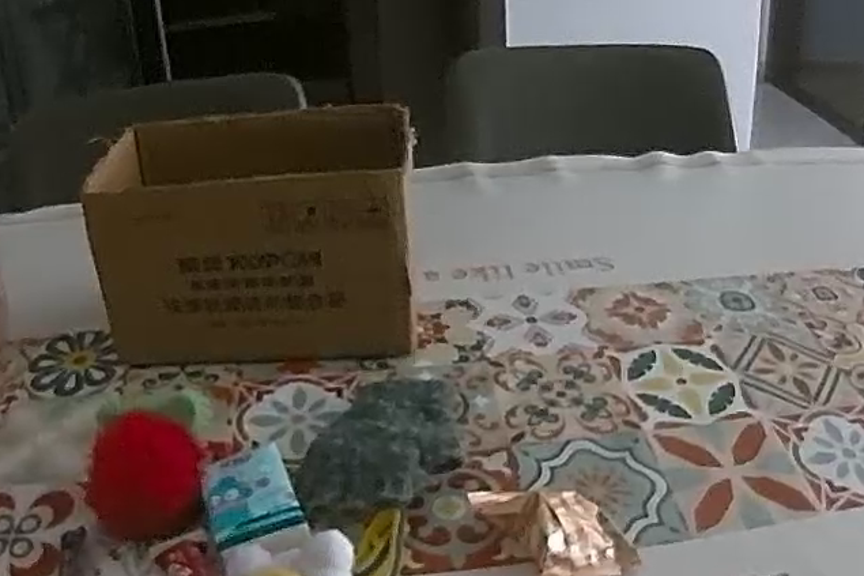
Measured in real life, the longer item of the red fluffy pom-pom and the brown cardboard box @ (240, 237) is the brown cardboard box.
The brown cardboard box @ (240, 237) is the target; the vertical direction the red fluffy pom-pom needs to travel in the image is up.
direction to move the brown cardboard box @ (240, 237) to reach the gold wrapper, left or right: right
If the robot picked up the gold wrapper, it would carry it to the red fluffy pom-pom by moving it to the left in the frame.
